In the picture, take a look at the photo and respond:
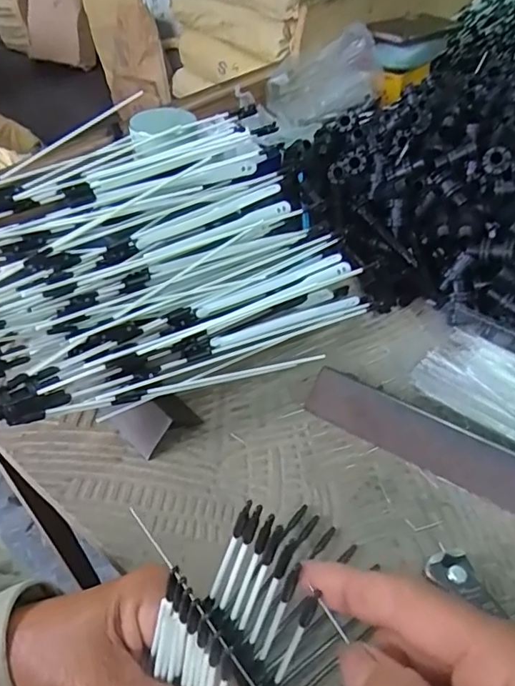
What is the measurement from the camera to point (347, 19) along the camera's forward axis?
716mm

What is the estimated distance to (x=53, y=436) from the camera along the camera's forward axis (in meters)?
0.38

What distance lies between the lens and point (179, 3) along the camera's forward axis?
2.38 meters

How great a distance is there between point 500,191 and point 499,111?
8.8 centimetres

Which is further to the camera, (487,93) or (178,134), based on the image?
(487,93)

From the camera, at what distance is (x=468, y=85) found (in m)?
0.56

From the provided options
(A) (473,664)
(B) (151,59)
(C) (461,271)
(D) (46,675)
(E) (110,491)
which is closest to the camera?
(A) (473,664)

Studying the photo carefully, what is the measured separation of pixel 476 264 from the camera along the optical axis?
46.9 cm

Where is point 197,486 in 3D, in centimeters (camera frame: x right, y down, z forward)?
(-4.0, 9.7, 35.2)

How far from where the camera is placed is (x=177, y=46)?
2398mm

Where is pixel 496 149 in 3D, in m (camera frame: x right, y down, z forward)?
(0.220, -0.178, 0.492)

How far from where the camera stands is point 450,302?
0.46m

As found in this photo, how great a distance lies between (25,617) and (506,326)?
39.4cm

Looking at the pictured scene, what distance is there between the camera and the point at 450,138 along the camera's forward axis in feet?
1.73

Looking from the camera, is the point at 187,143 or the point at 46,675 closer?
the point at 46,675

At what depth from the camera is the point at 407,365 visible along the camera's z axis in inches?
17.04

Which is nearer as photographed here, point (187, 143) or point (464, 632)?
point (464, 632)

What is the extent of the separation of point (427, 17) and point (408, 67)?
169 mm

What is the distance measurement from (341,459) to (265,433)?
57mm

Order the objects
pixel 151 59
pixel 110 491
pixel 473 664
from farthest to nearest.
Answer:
1. pixel 151 59
2. pixel 110 491
3. pixel 473 664

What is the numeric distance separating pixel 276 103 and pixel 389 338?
0.39 meters

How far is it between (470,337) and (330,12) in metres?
0.48

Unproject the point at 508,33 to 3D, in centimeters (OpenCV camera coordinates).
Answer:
(41.1, -50.7, 87.8)
